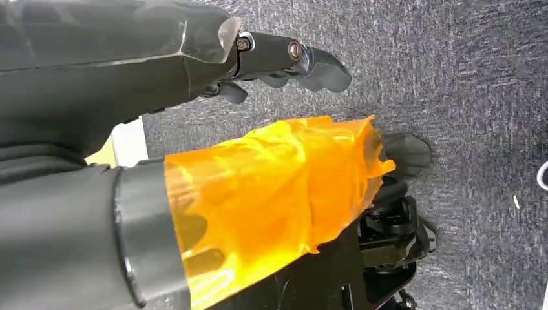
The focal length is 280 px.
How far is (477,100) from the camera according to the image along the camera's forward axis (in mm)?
502

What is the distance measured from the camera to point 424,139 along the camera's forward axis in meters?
0.560

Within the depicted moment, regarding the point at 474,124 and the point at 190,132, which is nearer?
the point at 474,124

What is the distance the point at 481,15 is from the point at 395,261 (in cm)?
50.3

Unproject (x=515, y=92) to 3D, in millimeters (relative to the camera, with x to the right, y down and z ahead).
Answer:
(408, -111, 472)

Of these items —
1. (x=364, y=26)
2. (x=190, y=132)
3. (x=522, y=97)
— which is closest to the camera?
(x=522, y=97)

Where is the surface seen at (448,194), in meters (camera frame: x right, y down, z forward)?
(0.342, 0.076, 0.555)

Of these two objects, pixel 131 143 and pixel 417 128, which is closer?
pixel 417 128

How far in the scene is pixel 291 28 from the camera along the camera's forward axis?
68.1 cm

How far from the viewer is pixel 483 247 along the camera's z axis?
1.768 ft

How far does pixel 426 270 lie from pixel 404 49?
480mm

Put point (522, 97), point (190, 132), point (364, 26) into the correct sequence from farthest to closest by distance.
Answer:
point (190, 132)
point (364, 26)
point (522, 97)

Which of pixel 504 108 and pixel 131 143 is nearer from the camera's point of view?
pixel 504 108

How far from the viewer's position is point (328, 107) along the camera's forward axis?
2.178 ft

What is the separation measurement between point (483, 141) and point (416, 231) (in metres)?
0.395

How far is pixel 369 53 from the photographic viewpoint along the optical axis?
1.938 feet

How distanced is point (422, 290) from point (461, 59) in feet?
1.630

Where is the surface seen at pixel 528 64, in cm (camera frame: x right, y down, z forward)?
(41.7, -15.3, 45.8)

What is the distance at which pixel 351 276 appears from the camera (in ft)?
0.649

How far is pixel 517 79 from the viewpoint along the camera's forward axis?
0.468 meters

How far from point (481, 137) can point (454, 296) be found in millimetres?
344

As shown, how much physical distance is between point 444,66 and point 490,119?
0.420 ft

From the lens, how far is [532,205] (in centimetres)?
48.6
